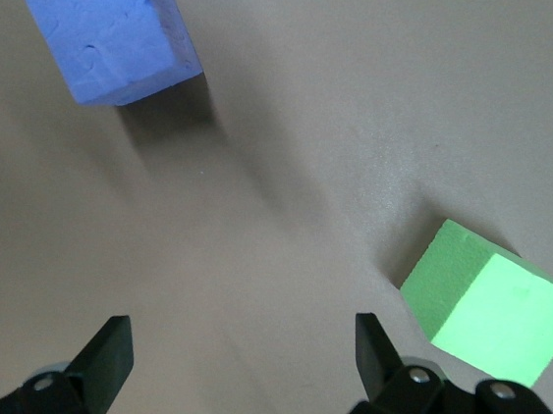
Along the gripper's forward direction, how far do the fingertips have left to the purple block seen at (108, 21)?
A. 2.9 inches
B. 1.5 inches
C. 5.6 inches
B. 1.5 inches

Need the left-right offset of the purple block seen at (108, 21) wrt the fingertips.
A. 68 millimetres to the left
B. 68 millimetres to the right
A. 68 millimetres to the left

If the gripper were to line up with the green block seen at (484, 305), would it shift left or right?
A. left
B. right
B. right

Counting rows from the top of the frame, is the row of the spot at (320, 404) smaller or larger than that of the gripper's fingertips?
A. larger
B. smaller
A. larger

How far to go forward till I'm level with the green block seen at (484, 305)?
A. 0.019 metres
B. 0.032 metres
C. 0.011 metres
B. 0.032 metres

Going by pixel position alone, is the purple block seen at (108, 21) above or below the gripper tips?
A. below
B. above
B. above

